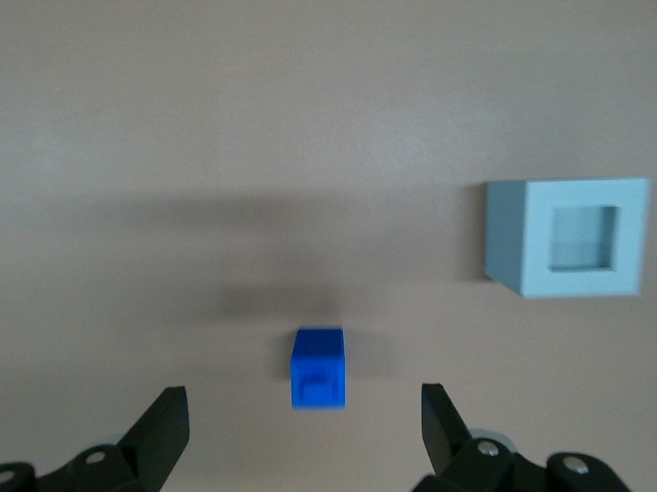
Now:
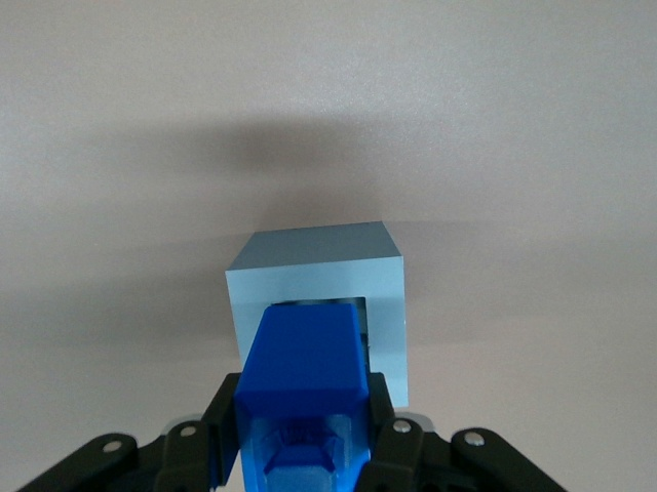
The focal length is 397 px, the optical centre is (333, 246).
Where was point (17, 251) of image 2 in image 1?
[311, 189]
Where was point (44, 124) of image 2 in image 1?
[355, 95]
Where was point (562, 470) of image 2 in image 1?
out of view
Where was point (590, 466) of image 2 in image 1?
out of view
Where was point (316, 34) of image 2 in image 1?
[558, 46]
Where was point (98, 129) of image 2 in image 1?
[393, 101]
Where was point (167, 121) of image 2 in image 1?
[444, 99]
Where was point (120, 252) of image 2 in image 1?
[390, 195]
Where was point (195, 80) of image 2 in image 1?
[469, 71]
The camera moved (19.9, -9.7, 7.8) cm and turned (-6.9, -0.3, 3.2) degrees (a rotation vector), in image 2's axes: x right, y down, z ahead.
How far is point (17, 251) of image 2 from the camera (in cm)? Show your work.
Match in image 1: (311, 189)
Lens distortion: small
With the camera's turn undone = (311, 189) rotated by (6.9, 0.3, -3.2) degrees = (308, 140)
Parallax in x = 308 - 17 = 291 px
Pixels from centre = 308 - 333 = -25 px
Depth = (focal length * move right - pixels from centre * move ahead) / parallax = (397 * 19.9 - (-25) * 7.8) / 291 = (7900.3 - (-195)) / 291 = 8095.3 / 291 = 27.8 cm
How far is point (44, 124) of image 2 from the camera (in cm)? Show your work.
Match in image 1: (355, 95)
Lens distortion: small
With the camera's turn undone = (355, 95) rotated by (6.9, 0.3, -3.2) degrees = (348, 36)
Parallax in x = 348 - 44 = 304 px
Pixels from centre = 348 - 333 = 15 px
Depth = (focal length * move right - pixels from centre * move ahead) / parallax = (397 * 19.9 - 15 * 7.8) / 304 = (7900.3 - 117) / 304 = 7783.3 / 304 = 25.6 cm
